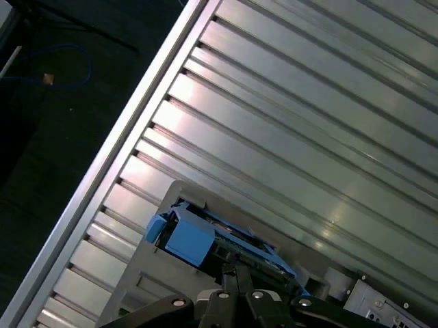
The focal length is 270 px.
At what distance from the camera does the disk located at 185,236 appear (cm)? 17.5 cm or so.
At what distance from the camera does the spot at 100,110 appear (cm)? 116.3 cm or so.
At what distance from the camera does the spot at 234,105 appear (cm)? 34.1 cm or so.
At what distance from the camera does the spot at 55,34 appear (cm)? 117.1 cm or so.
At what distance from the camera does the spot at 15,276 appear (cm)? 113.0 cm or so.
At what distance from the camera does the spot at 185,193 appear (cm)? 32.1 cm or so.
